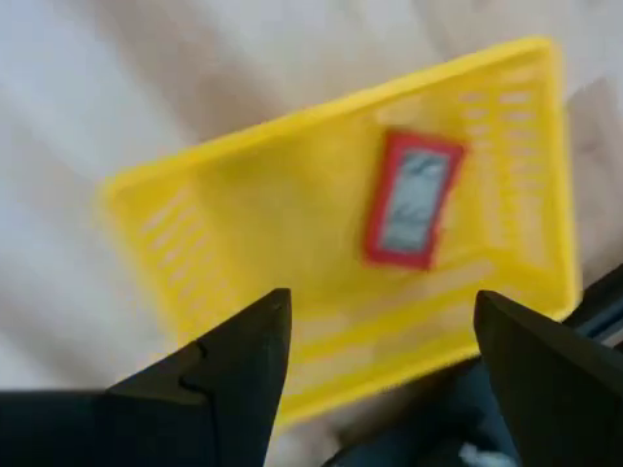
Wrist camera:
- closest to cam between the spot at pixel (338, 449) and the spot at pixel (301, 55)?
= spot at pixel (301, 55)
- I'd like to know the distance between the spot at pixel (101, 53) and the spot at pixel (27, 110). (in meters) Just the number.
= 0.038
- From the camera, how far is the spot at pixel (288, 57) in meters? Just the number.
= 0.179
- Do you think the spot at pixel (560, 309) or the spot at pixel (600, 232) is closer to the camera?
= spot at pixel (560, 309)
